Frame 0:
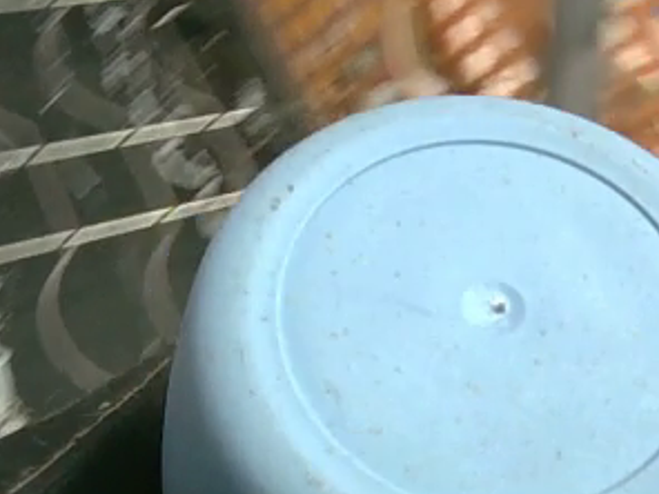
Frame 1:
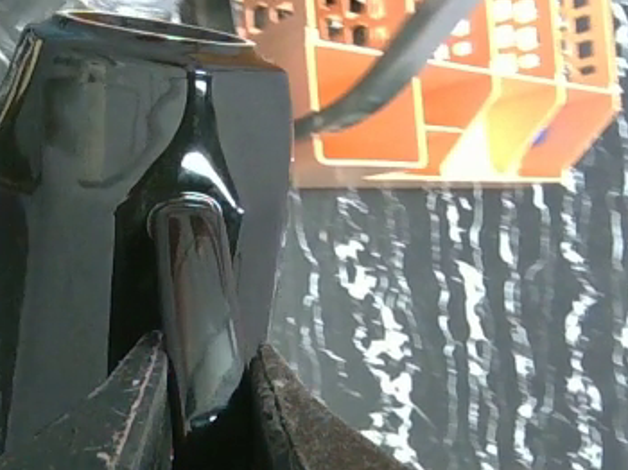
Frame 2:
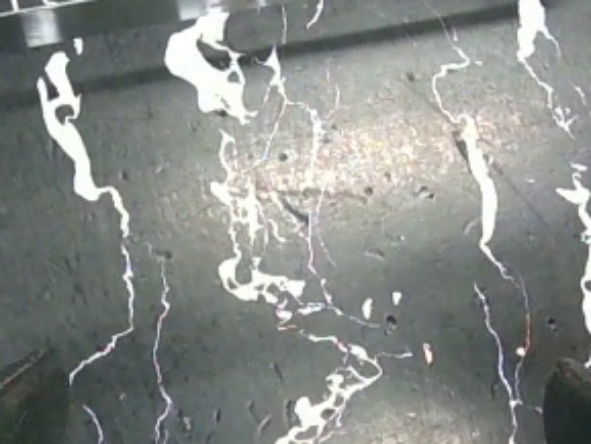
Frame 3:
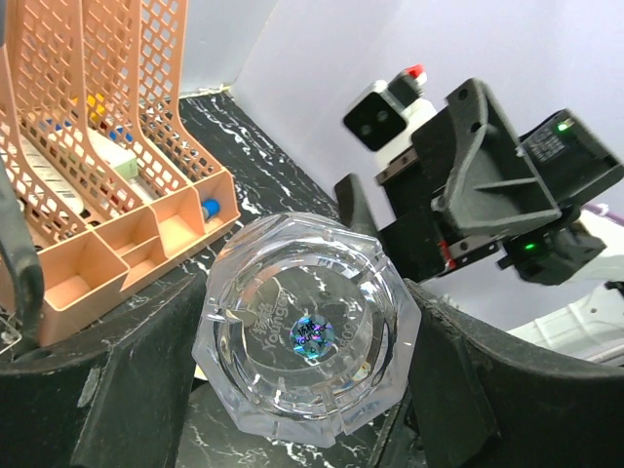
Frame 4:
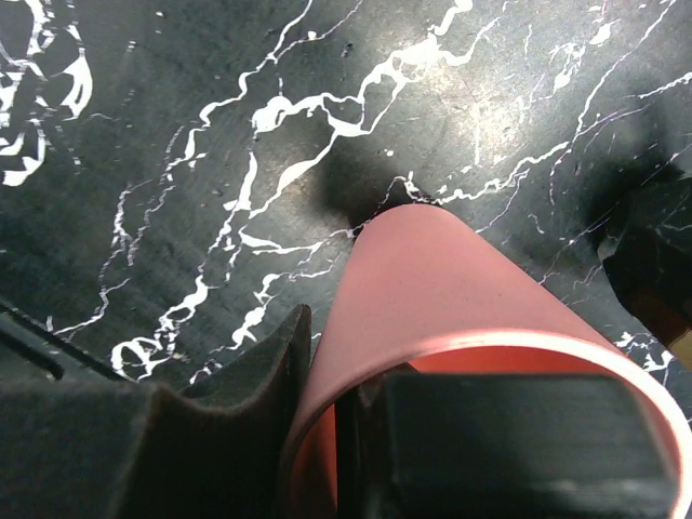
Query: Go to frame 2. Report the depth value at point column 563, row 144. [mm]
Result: Maybe 311 millimeters.
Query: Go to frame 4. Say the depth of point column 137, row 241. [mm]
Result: The depth is 224 millimeters.
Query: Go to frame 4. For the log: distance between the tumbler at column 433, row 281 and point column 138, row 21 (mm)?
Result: Approximately 173 millimeters.
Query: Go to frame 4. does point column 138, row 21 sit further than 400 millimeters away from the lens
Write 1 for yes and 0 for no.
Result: 0
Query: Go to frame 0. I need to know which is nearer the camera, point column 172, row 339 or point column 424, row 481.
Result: Point column 424, row 481 is closer.
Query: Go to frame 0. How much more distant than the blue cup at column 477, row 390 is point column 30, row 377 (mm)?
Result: 275 millimeters farther.
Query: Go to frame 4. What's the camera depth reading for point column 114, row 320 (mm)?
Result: 245 millimeters from the camera.
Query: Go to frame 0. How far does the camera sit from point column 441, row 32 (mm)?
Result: Somewhere near 477 millimeters.
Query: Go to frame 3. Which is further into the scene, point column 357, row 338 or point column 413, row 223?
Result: The farther one is point column 413, row 223.
